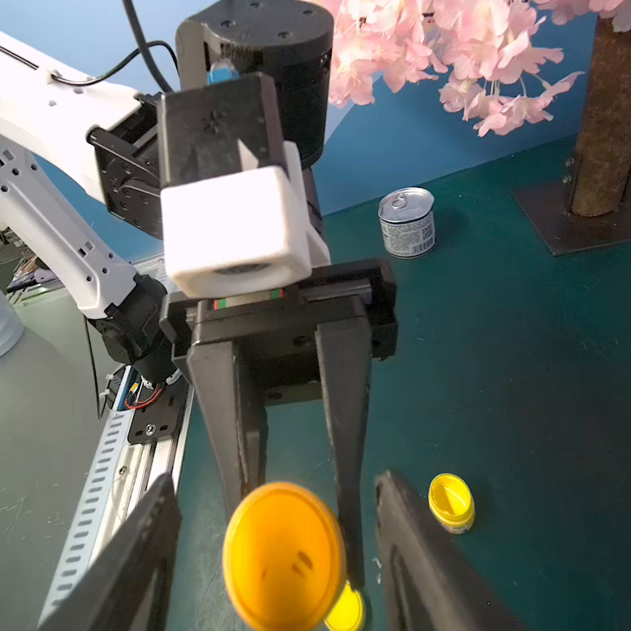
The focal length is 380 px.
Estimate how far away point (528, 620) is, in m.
0.263
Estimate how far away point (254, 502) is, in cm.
10.5
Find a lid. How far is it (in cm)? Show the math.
Position in the image: (282, 540)
Opposite edges: (223, 563), (342, 556)
Span in the image = sqrt((342 - 223)^2 + (563 - 556)^2) = 119 px
Physical span ≈ 3.2 cm
Distance from the camera = focal length * physical span / span in the image = 380 * 3.2 / 119 = 10.2 cm
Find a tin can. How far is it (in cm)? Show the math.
Position in the image: (406, 209)
Opposite edges: (405, 188), (408, 257)
Span in the image = sqrt((408 - 405)^2 + (257 - 188)^2) = 69 px
Physical span ≈ 9.8 cm
Distance from the camera = focal length * physical span / span in the image = 380 * 9.8 / 69 = 54.0 cm
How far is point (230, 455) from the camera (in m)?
0.143
